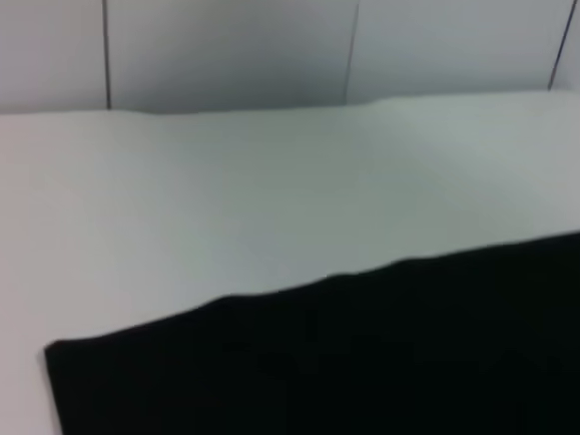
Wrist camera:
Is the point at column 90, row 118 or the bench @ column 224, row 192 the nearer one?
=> The bench @ column 224, row 192.
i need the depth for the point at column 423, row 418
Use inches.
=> 14.2 in.
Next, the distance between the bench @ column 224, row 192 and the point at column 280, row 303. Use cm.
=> 17.8 cm.
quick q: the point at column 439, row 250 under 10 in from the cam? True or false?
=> False.
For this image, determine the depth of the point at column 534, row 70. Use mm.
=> 1006 mm.
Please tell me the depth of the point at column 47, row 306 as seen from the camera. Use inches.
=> 16.5 in.
